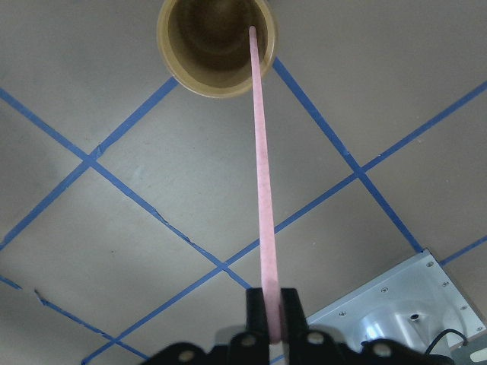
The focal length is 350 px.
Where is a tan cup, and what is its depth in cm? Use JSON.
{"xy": [202, 33], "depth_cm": 34.5}
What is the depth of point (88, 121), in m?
0.394
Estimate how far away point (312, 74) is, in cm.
38.5
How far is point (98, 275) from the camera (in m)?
0.515
